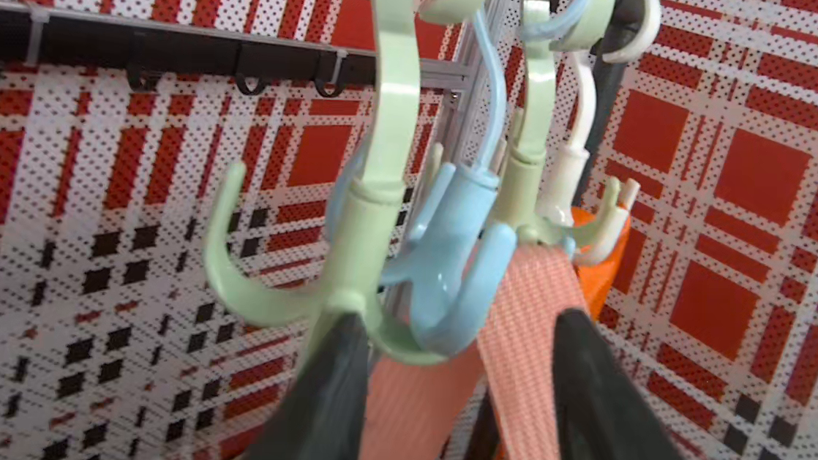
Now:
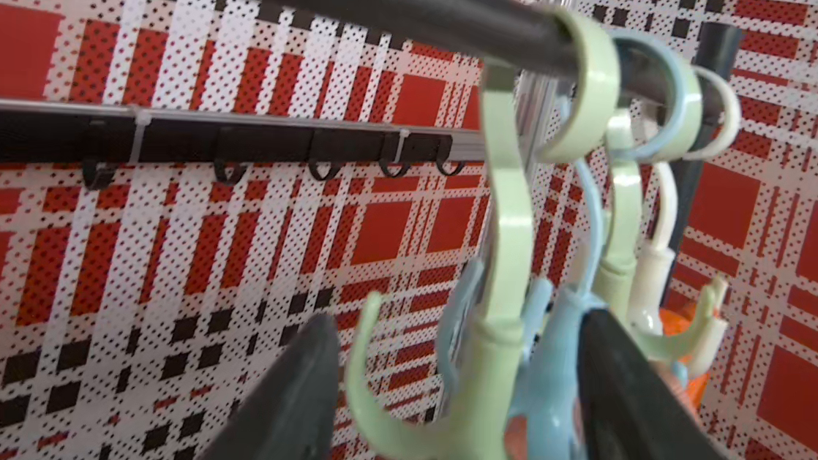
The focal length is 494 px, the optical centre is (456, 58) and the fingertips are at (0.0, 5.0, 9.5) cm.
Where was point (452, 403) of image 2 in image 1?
[328, 266]
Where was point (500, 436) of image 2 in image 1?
[374, 291]
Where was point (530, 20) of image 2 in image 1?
out of view
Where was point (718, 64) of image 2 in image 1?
out of view
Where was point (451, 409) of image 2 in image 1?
[325, 271]
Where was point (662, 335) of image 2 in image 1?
[571, 227]
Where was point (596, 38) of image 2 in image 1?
out of view
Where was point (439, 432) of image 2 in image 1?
[311, 294]
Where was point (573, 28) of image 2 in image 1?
out of view
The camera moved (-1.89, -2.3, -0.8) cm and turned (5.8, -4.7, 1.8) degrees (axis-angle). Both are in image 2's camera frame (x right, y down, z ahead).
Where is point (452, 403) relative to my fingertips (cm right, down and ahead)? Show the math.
Same point in image 1: (328, 266)
Lens distortion: small, but non-square pixels can throw off triangulation
Estimated depth ≈ 13.5 cm
Right of the camera ≈ -0.1 cm
Down from the camera ≈ 8.8 cm
From the fingertips = (right, down, depth) - fingertips = (-0.1, 8.8, 13.5) - (0.0, 5.0, 9.5) = (-0.1, 3.8, 4.0) cm
Between the fingers? no
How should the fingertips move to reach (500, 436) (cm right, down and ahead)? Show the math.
Same point in image 1: (374, 291)
Lens distortion: small, but non-square pixels can throw off triangulation
Estimated depth ≈ 13.1 cm
Right of the camera ≈ 1.2 cm
Down from the camera ≈ 9.4 cm
From the fingertips = (right, down, depth) - fingertips = (1.2, 9.4, 13.1) - (0.0, 5.0, 9.5) = (1.2, 4.4, 3.6) cm
Between the fingers? no
